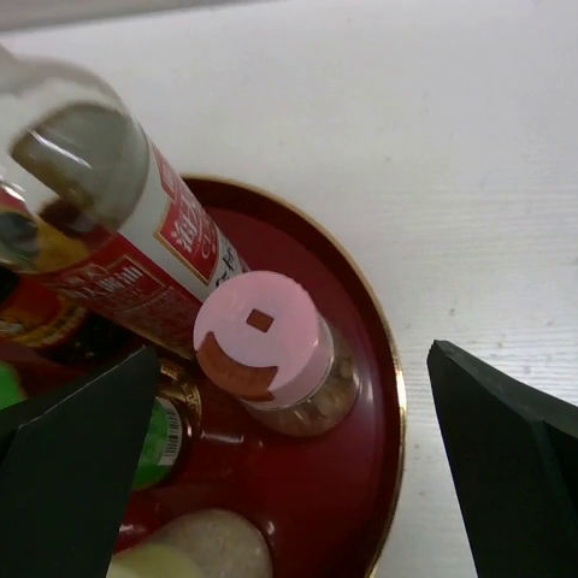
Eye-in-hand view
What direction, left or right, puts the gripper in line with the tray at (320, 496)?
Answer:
Right
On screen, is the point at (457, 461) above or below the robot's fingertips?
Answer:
Below
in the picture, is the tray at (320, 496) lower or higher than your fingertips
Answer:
Lower
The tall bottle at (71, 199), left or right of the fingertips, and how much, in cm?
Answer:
Left: 5.9 cm
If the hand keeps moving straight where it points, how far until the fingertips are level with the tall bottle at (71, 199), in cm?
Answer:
2.1 cm
